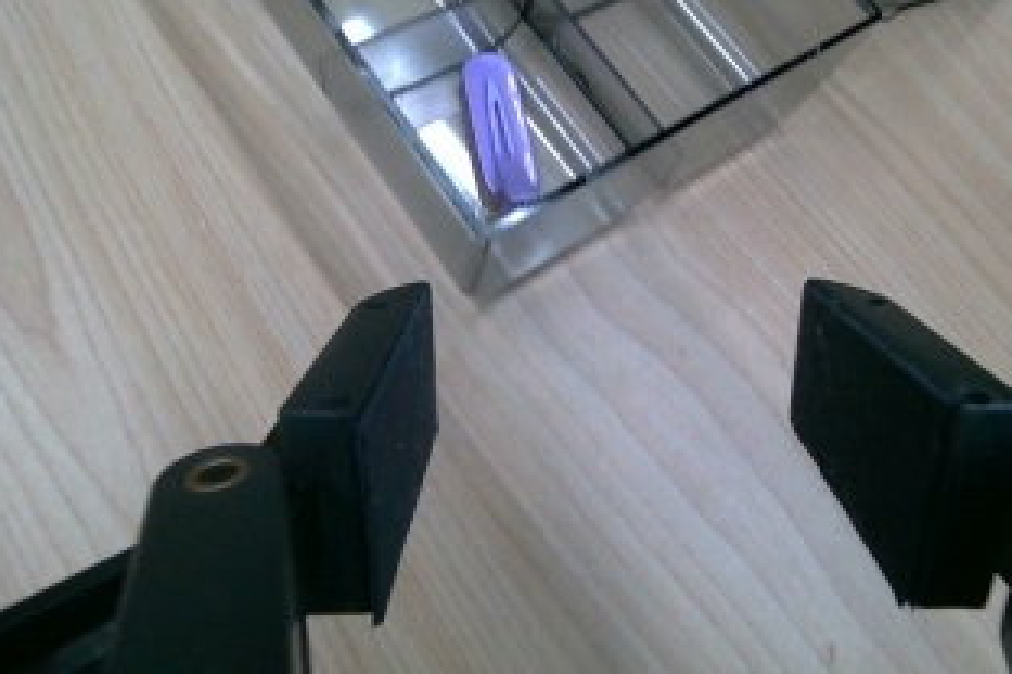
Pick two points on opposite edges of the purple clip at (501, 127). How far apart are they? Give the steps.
Real span ≈ 1.4 cm
Edges: (472, 134), (526, 122)
Span in the image = √((526 − 472)² + (134 − 122)²) = 55 px
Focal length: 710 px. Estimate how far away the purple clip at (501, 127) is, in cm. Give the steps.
Depth = focal length × real span ÷ span in the image = 710 × 1.4 ÷ 55 = 18.1 cm
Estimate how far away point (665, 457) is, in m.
0.169
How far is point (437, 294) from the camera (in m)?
0.171
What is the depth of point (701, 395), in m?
0.177
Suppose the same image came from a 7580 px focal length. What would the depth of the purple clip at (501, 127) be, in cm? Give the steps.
Depth = focal length × real span ÷ span in the image = 7580 × 1.4 ÷ 55 = 192.9 cm
